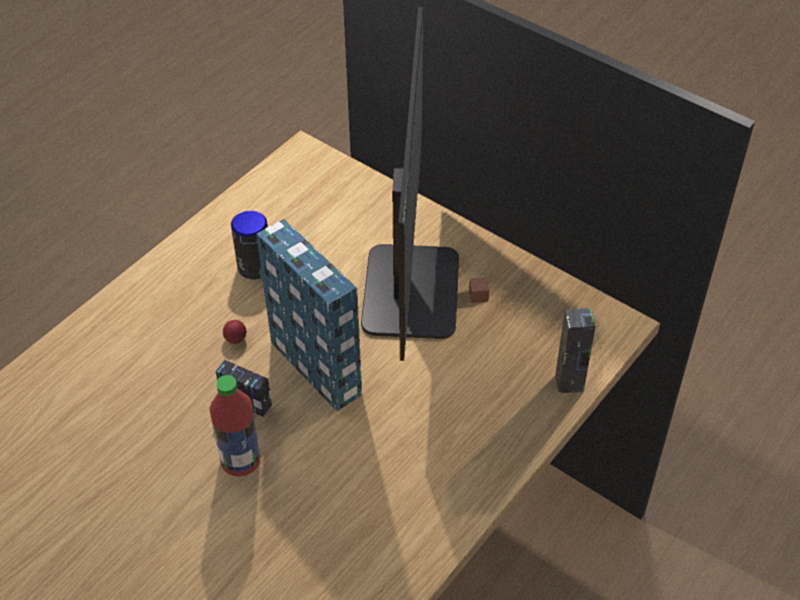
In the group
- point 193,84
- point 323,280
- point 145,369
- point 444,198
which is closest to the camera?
point 323,280

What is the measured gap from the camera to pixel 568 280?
2.252 meters

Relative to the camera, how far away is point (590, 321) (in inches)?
77.07

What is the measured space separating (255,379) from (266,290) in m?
0.151

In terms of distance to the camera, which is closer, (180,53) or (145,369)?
(145,369)

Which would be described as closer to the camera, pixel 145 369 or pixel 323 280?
pixel 323 280

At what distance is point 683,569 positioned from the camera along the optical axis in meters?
2.849

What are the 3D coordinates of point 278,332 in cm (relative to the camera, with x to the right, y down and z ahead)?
(-20.9, 5.6, 209.8)

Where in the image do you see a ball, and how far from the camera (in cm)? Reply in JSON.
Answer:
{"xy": [234, 331], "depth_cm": 212.7}

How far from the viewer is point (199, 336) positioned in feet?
7.116

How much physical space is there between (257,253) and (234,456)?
0.429 metres

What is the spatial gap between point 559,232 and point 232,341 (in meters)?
0.732

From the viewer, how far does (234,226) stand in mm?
2177

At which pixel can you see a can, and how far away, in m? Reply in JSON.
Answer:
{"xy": [247, 242], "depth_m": 2.177}

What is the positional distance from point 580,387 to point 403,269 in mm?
445

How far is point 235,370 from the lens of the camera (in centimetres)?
202.3

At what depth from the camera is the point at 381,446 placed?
2013 millimetres

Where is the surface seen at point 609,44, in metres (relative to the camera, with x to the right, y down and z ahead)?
(0.713, -0.870, 4.150)

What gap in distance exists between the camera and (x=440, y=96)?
244.3 centimetres
